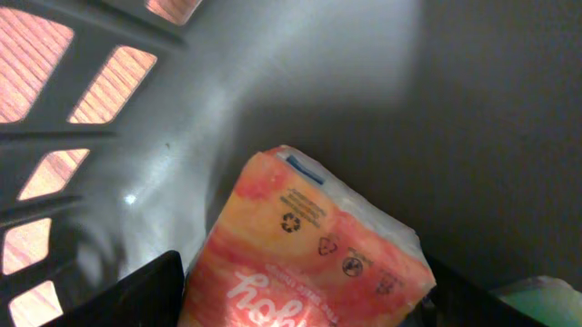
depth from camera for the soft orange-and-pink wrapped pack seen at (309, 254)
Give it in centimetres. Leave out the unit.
6.8
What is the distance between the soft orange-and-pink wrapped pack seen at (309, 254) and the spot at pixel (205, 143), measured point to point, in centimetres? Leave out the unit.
5.2
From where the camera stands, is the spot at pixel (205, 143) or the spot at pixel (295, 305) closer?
spot at pixel (295, 305)
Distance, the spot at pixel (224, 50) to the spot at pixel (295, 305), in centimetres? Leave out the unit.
7.2
